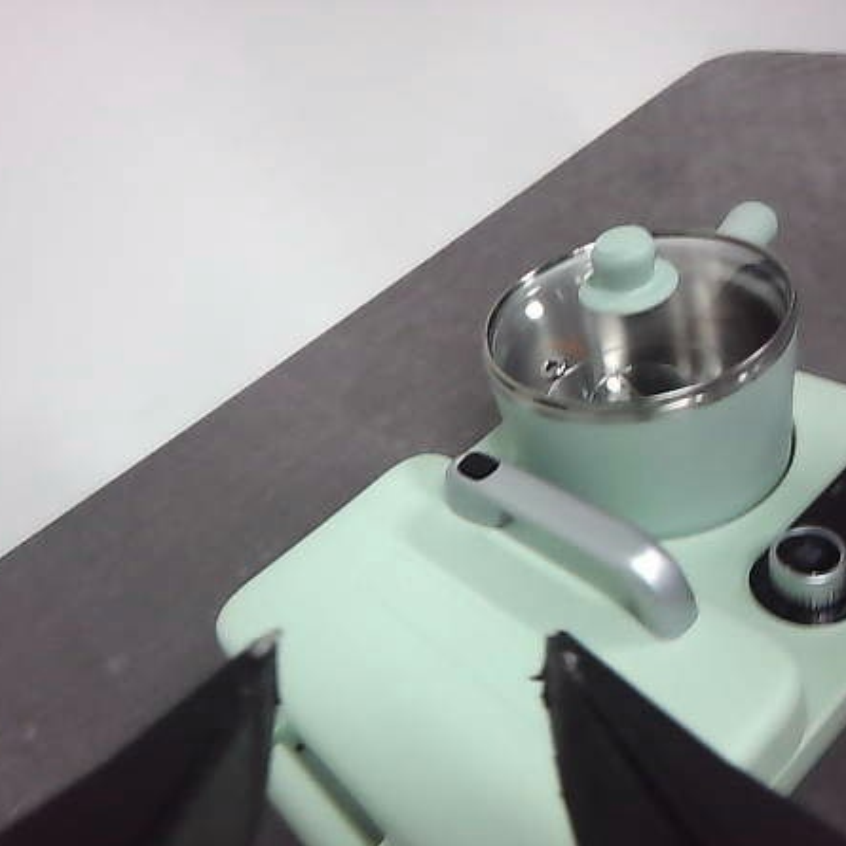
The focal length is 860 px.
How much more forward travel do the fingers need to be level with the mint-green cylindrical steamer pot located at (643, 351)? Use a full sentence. The forward offset of the mint-green cylindrical steamer pot located at (643, 351) from the gripper's fingertips along the tool axis is 322 mm.
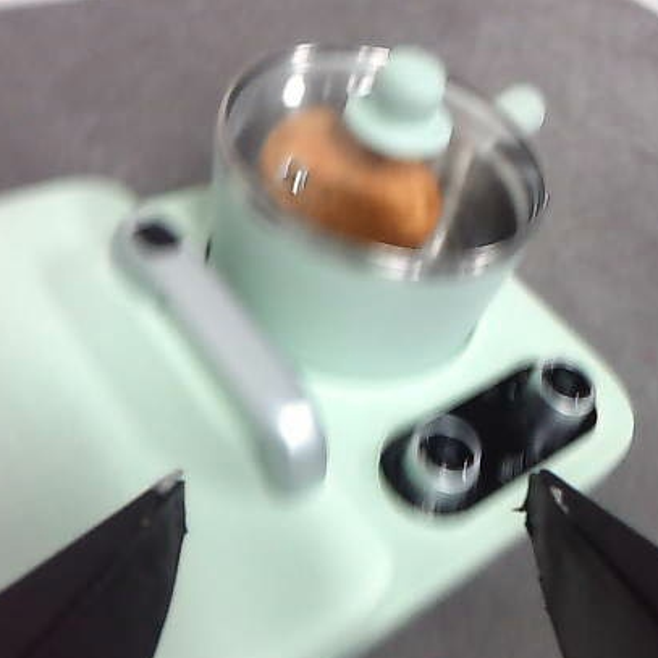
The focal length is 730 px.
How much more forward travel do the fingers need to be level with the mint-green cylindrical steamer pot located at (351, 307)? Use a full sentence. The forward offset of the mint-green cylindrical steamer pot located at (351, 307) from the gripper's fingertips along the tool axis is 189 mm.
